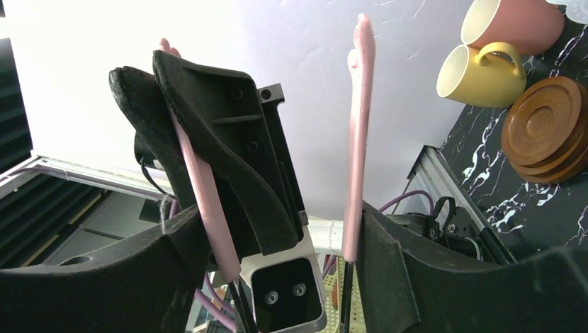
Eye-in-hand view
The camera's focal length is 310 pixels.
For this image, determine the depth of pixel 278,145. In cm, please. Somewhere near 19.2 centimetres.
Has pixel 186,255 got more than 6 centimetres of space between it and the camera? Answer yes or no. yes
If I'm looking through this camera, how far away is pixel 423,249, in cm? I'd say 8.2 centimetres.
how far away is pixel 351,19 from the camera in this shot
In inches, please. The camera is 22.8 inches from pixel 351,19.
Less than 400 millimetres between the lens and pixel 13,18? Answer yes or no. no
